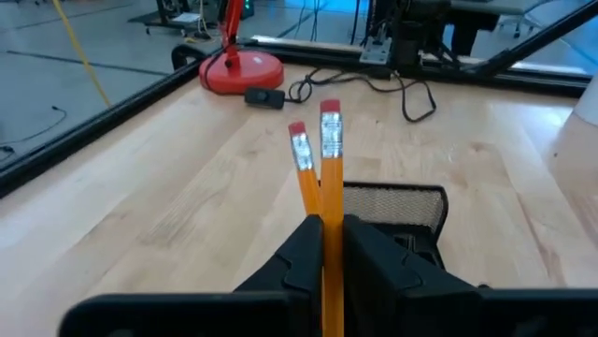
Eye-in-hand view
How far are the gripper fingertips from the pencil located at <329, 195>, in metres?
0.015 m.

